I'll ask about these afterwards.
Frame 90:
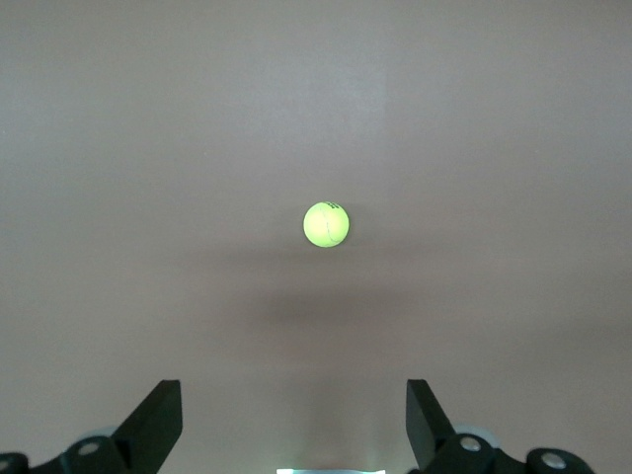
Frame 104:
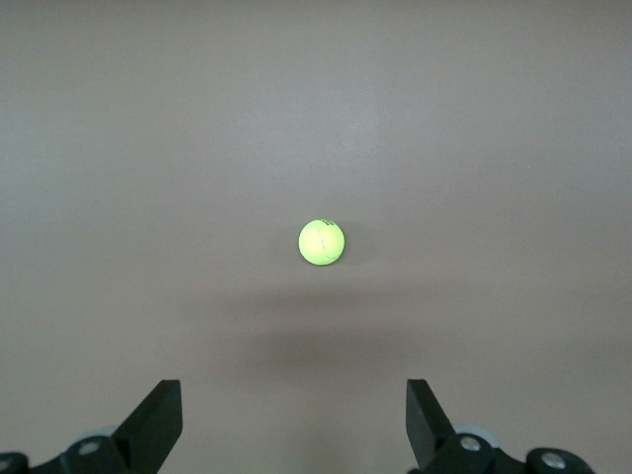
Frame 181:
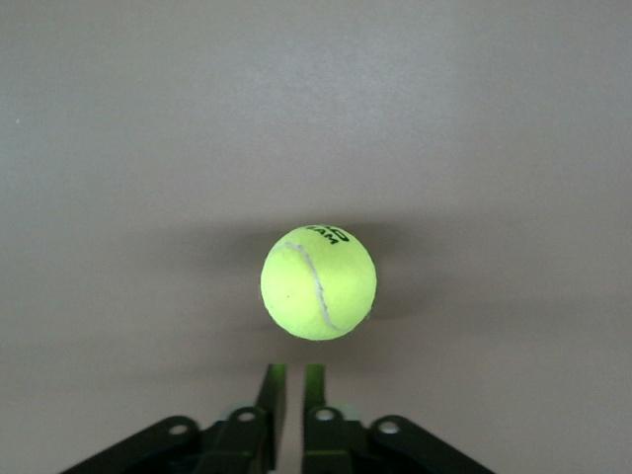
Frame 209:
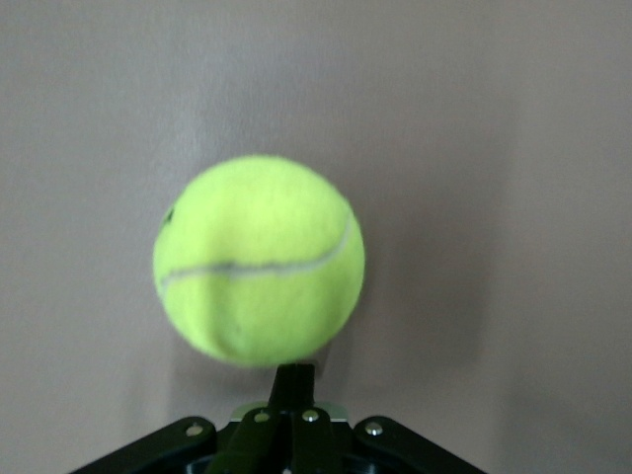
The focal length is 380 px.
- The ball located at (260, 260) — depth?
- 97 mm
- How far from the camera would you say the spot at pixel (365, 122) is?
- 152 mm
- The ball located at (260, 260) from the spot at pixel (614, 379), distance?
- 174 mm
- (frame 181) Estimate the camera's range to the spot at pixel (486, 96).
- 227 mm
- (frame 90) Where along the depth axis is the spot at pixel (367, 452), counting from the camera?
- 672 mm
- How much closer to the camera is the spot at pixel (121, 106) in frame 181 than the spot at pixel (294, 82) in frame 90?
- 316 mm
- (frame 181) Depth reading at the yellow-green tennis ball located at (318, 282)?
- 194 mm
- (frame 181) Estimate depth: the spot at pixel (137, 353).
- 264 mm
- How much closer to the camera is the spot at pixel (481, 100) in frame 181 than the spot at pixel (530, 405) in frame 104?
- 378 mm
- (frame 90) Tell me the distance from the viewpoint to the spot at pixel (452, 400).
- 646 mm
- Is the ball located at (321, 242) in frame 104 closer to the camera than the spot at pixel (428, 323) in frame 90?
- Yes
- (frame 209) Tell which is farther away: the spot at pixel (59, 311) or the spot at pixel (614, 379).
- The spot at pixel (614, 379)
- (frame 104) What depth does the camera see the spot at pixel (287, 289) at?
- 597 mm
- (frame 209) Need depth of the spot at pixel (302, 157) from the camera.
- 151 mm
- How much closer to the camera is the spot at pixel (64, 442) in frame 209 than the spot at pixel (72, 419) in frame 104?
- 482 mm
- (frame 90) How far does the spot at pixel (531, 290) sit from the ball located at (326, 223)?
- 349 mm
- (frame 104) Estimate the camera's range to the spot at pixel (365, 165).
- 571 mm
